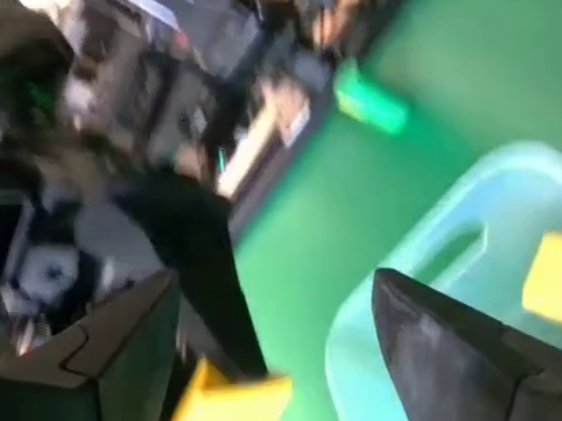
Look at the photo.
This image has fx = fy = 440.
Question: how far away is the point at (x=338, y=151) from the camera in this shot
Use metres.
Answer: about 0.453 meters

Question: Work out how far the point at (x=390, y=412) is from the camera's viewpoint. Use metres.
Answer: about 0.223 meters

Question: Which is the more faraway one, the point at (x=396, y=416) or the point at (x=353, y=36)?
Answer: the point at (x=353, y=36)

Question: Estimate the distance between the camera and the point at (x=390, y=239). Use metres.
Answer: about 0.344 meters

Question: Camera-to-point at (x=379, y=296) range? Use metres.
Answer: about 0.103 meters

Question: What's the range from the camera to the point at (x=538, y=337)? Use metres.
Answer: about 0.226 meters

